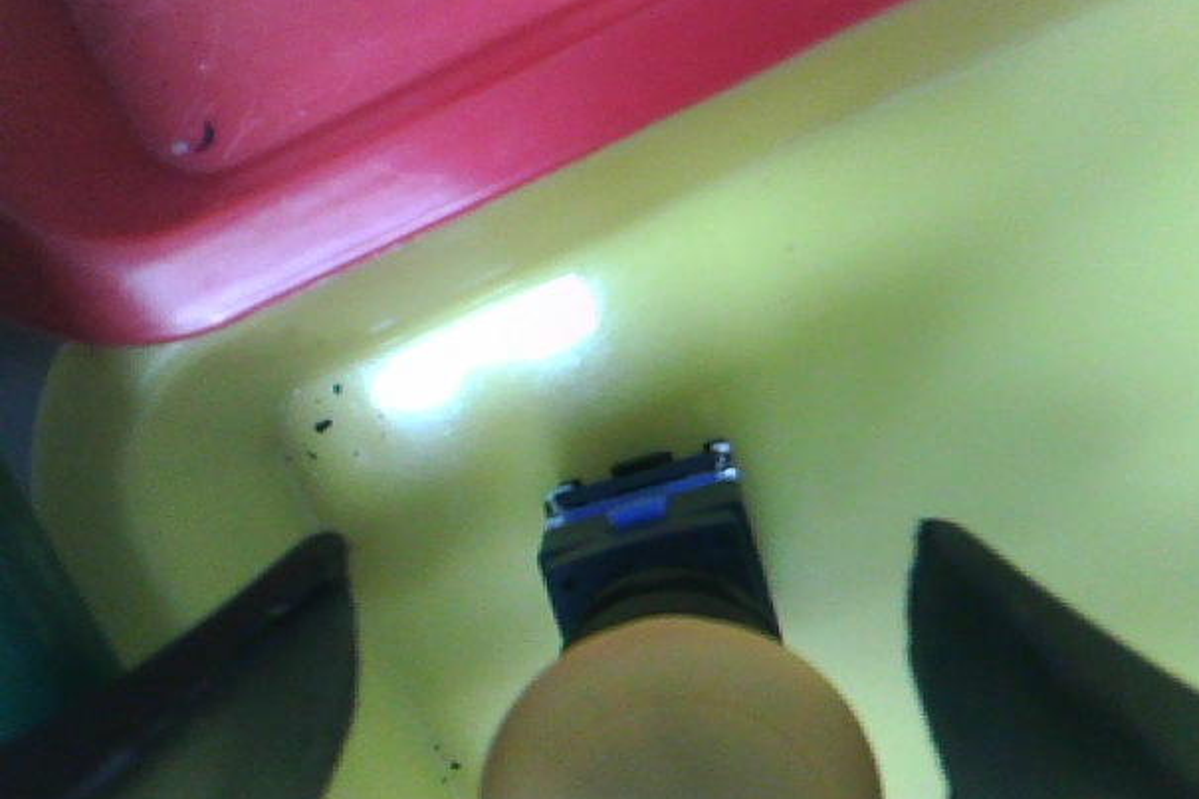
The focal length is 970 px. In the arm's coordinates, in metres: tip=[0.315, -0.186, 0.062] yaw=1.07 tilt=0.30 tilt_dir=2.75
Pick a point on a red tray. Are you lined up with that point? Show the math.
Red tray: at (266, 80)
Going straight down, the gripper lands at: (653, 603)
Error right in the image: about -0.063 m
Error up in the image: about 0.073 m
Image right, in the arm's axes = (cos(yaw), sin(yaw)) = (cos(1.07), sin(1.07)) = (0.480, 0.877)
Image up, in the arm's axes = (-sin(yaw), cos(yaw)) = (-0.877, 0.480)
Move = error right * image right + error up * image up = -0.063 * (0.480, 0.877) + 0.073 * (-0.877, 0.480) = (-0.094, -0.020) m
New position = tip + move = (0.315, -0.186) + (-0.094, -0.020) = (0.221, -0.206) m
Length of the move = sqrt((-0.094)^2 + (-0.020)^2) = 0.096 m
Lined up (within 0.02 m)? 0.096 >= 0.02, so no
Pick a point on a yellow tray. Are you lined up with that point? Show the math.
Yellow tray: at (944, 264)
Going straight down, the gripper lands at: (653, 603)
Error right in the image: about 0.048 m
Error up in the image: about 0.039 m
Image right, in the arm's axes = (cos(yaw), sin(yaw)) = (cos(1.07), sin(1.07)) = (0.480, 0.877)
Image up, in the arm's axes = (-sin(yaw), cos(yaw)) = (-0.877, 0.480)
Move = error right * image right + error up * image up = 0.048 * (0.480, 0.877) + 0.039 * (-0.877, 0.480) = (-0.011, 0.061) m
New position = tip + move = (0.315, -0.186) + (-0.011, 0.061) = (0.304, -0.125) m
Length of the move = sqrt((-0.011)^2 + 0.061^2) = 0.062 m
Lined up (within 0.02 m)? 0.062 >= 0.02, so no
